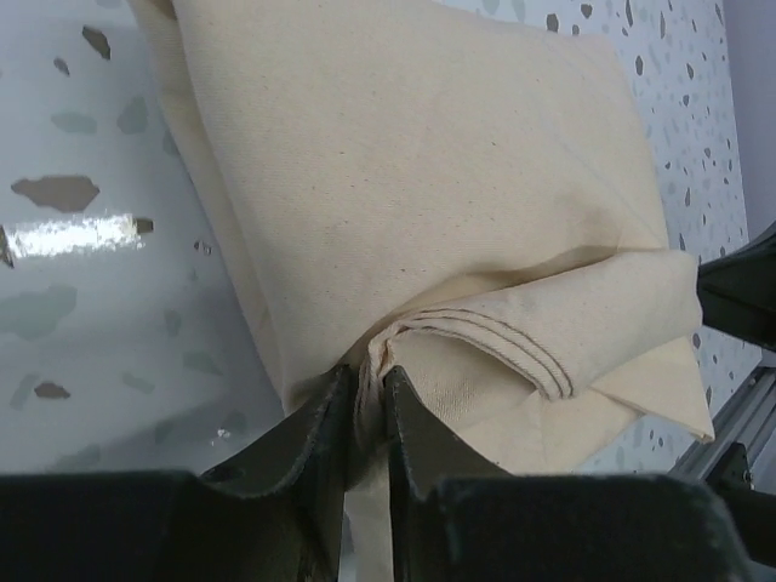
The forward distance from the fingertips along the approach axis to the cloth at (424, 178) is 2.2 inches.
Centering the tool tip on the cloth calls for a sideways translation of 0.7 inches to the right.
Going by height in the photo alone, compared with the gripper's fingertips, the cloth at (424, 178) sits higher.
